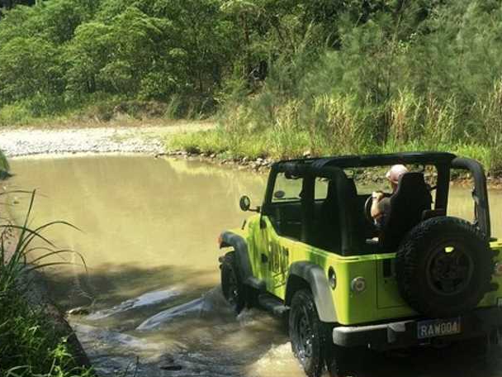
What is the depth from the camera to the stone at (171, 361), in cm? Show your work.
Edge pixels: (158, 365), (182, 366)
Real size across the line of sight: about 20.4 cm
Apparent size = sqrt((182 - 158)^2 + (366 - 365)^2) = 24 px
Focal length: about 710 px
Depth = focal length * real size / apparent size = 710 * 20.4 / 24 = 603.5 cm
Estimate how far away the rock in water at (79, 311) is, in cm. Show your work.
Edge pixels: (66, 312), (90, 310)
Real size across the line of sight: about 27.7 cm
Apparent size = sqrt((90 - 66)^2 + (312 - 310)^2) = 24 px
Depth = focal length * real size / apparent size = 710 * 27.7 / 24 = 819.5 cm
